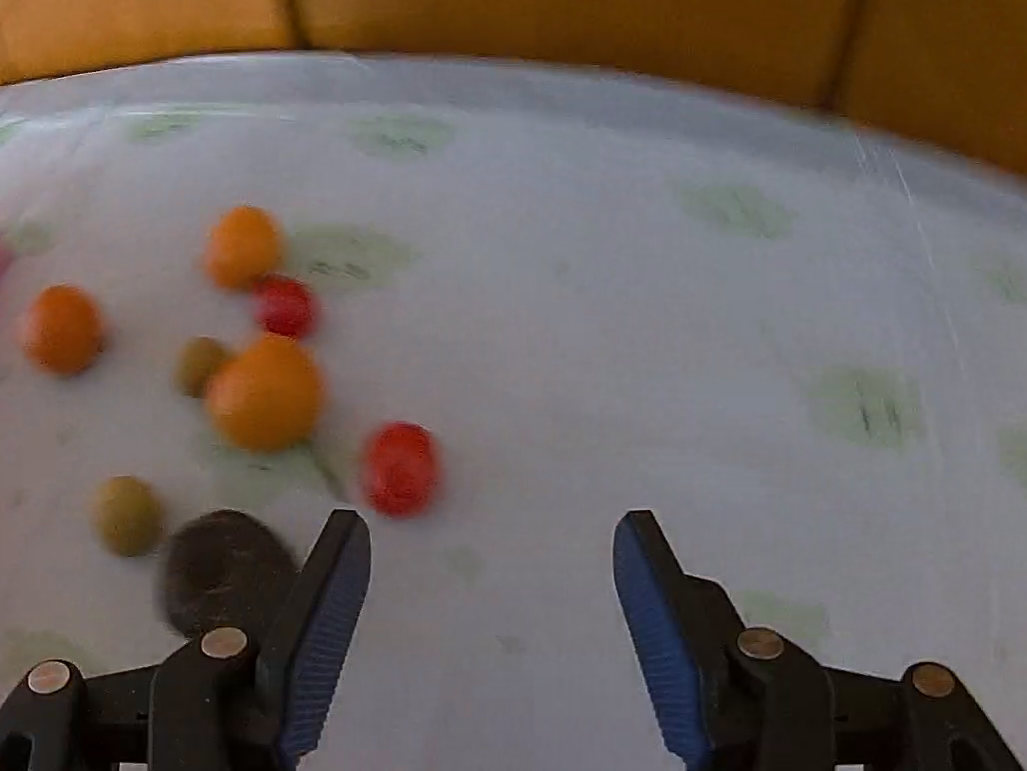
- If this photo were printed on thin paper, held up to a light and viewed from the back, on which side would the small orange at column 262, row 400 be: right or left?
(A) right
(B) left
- A
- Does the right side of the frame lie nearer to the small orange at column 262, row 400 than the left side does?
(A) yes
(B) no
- B
